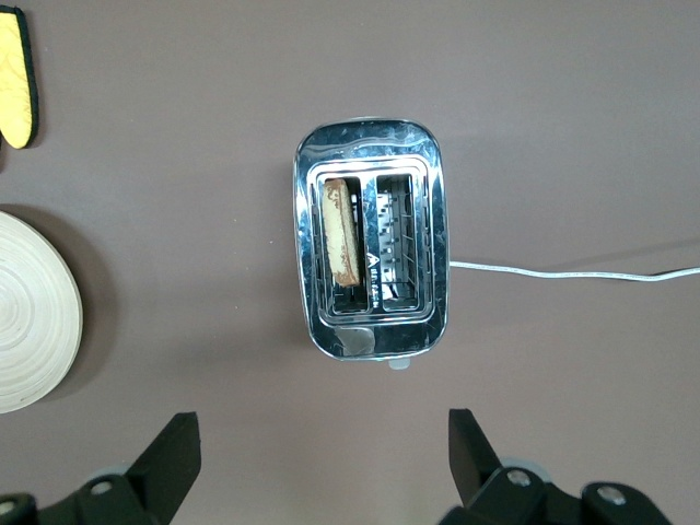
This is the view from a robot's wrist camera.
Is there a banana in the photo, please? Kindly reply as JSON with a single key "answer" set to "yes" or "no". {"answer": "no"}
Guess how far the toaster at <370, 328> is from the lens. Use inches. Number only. 17.3
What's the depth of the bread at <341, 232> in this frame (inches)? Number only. 16.1
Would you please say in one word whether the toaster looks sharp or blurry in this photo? Sharp
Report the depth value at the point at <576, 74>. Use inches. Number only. 22.7
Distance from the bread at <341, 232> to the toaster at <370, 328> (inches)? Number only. 4.2
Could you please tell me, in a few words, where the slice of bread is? In the toaster's left slot
